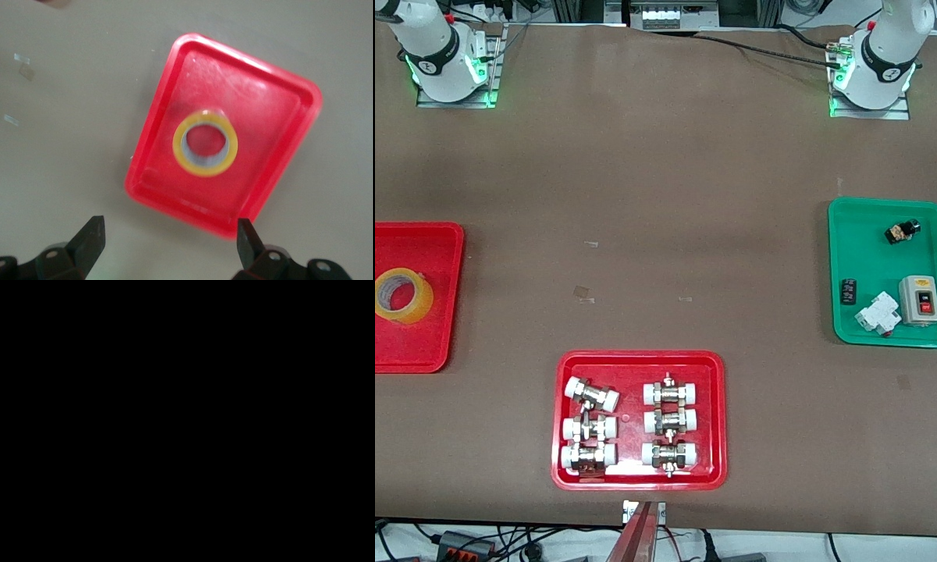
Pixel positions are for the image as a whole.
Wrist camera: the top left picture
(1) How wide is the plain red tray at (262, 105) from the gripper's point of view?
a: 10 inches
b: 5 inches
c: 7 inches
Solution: a: 10 inches
